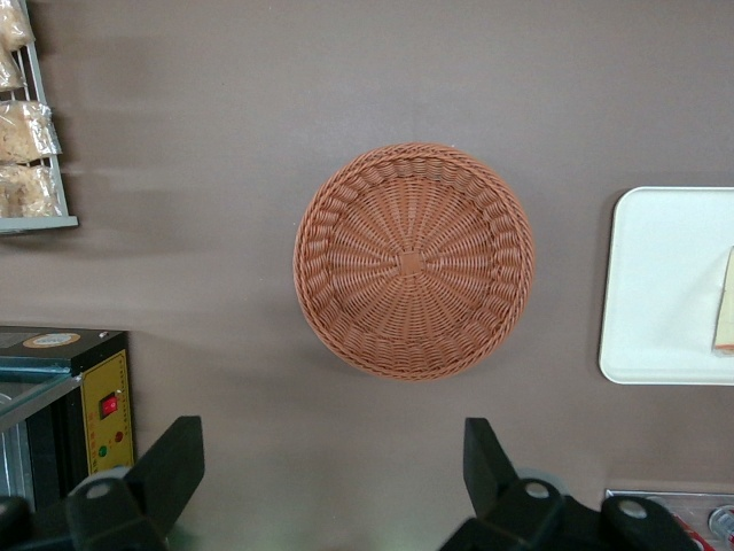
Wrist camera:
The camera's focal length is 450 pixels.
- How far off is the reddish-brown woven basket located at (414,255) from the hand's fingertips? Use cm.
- approx. 43.0 centimetres
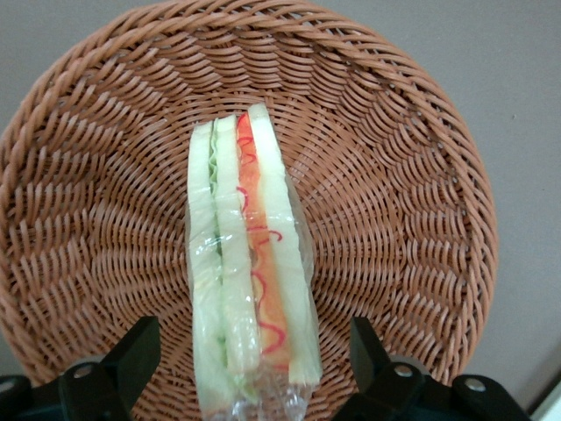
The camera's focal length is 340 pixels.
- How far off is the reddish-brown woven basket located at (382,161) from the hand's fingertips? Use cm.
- approx. 13.0 centimetres
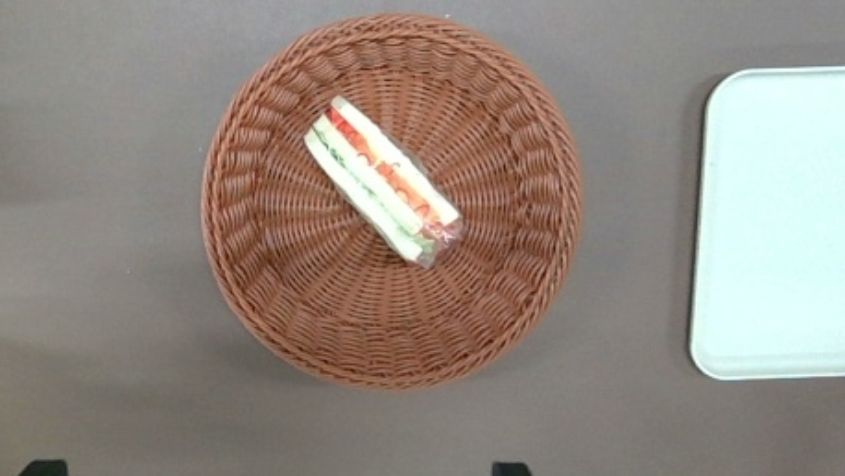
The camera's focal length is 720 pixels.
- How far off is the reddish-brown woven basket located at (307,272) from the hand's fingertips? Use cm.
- approx. 44.2 centimetres
